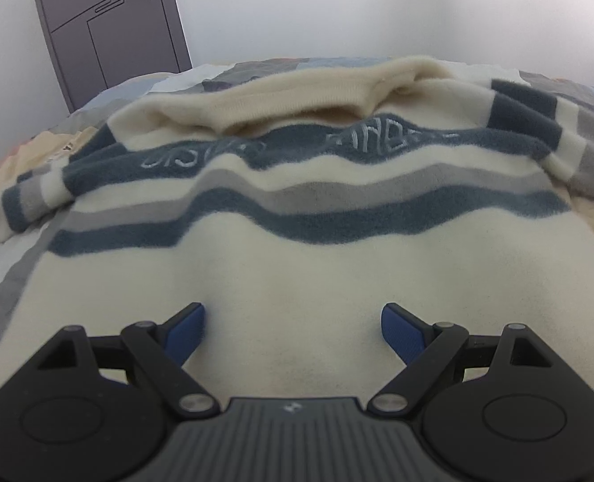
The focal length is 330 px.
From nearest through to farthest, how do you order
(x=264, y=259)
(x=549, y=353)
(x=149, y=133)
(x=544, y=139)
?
(x=549, y=353) < (x=264, y=259) < (x=544, y=139) < (x=149, y=133)

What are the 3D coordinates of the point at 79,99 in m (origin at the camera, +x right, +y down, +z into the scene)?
(-1.139, -0.730, 1.340)

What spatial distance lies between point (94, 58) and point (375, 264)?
164.0 centimetres

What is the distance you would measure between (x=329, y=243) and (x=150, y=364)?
5.79 inches

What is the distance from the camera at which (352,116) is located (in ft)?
1.06

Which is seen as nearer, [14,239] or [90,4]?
[14,239]

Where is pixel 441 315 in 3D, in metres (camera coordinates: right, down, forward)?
(0.074, 0.039, 0.156)

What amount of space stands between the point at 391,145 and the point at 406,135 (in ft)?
0.09

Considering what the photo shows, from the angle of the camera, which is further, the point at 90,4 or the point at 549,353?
the point at 90,4

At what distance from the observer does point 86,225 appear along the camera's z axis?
261 mm

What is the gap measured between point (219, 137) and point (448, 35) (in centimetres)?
98.7

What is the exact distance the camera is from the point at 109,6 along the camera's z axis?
97.0cm

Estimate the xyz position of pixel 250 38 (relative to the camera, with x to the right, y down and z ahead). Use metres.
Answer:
(-0.169, -0.732, 1.031)

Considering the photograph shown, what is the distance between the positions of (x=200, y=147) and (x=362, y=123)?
6.33 inches

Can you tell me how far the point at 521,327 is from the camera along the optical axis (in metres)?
0.08

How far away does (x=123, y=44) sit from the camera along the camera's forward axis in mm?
1101

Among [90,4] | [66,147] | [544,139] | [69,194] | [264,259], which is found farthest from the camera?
[90,4]

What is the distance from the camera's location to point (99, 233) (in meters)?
0.25

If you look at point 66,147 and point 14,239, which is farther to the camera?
point 66,147

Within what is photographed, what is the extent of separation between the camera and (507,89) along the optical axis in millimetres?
311

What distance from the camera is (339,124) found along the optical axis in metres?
0.32

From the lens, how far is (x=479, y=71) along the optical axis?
1.614 ft

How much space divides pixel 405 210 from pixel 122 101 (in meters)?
0.71
